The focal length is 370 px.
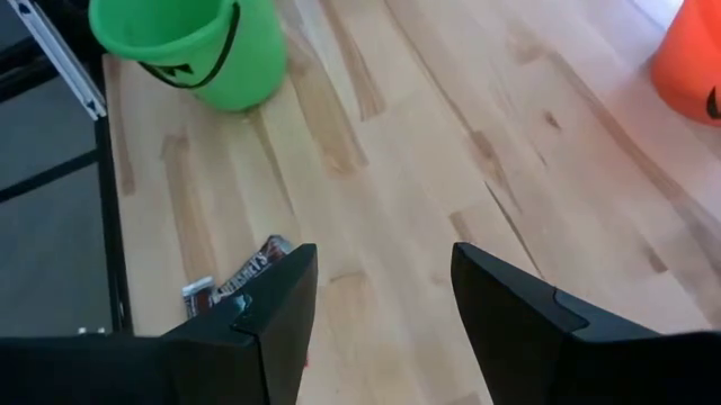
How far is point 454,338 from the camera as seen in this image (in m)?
0.29

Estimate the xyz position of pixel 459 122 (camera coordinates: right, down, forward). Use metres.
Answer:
(0.098, -0.078, 0.360)

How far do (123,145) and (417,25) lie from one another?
375mm

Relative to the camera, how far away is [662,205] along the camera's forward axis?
0.30 metres

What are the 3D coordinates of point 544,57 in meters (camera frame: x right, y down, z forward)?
(0.187, -0.145, 0.366)

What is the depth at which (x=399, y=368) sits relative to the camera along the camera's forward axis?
0.29 m

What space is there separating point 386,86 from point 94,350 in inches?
15.24

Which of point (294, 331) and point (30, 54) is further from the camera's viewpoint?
point (30, 54)

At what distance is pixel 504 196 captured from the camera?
0.33 m

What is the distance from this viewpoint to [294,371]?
0.08 metres

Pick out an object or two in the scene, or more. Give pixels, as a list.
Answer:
- dark bar [242, 276]

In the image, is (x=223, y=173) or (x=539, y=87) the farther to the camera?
(x=223, y=173)

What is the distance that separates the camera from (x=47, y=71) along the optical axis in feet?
1.63

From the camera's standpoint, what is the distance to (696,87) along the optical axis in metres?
0.29

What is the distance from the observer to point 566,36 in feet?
1.21

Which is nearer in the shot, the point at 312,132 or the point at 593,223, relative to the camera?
the point at 593,223

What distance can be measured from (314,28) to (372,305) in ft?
1.09

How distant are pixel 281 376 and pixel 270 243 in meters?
0.28
